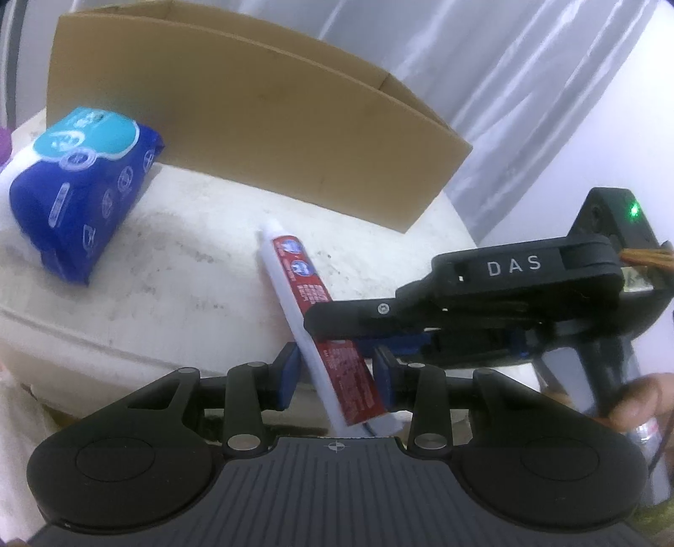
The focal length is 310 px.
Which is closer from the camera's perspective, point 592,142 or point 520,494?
point 520,494

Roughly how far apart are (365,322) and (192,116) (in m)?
0.17

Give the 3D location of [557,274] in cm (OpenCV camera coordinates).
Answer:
(7.1, -0.1, 8.4)

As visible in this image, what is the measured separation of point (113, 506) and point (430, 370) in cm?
9.4

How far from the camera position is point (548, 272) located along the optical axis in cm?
8.6

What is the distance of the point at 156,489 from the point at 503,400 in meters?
0.08

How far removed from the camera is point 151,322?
0.440ft

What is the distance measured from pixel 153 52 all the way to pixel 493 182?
0.83 meters

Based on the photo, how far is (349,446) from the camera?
0.06 meters

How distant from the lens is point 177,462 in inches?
1.97

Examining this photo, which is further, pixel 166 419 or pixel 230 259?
pixel 230 259

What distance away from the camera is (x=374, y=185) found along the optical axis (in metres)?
0.25

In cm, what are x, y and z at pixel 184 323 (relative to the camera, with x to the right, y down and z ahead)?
(-7.5, 2.2, 14.3)

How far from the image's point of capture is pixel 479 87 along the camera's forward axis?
1.747 ft

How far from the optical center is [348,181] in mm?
242

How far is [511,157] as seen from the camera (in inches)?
27.42

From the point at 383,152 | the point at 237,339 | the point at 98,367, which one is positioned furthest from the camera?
the point at 383,152

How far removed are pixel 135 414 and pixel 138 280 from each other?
0.10 metres

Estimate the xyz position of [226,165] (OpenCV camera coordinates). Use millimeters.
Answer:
(-82, -84, 215)

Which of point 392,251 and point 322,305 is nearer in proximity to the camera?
point 322,305

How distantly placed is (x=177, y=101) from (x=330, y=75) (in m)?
0.10

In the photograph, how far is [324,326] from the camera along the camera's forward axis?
137mm

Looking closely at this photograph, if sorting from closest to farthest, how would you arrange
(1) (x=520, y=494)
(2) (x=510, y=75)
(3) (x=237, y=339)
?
(1) (x=520, y=494) < (3) (x=237, y=339) < (2) (x=510, y=75)
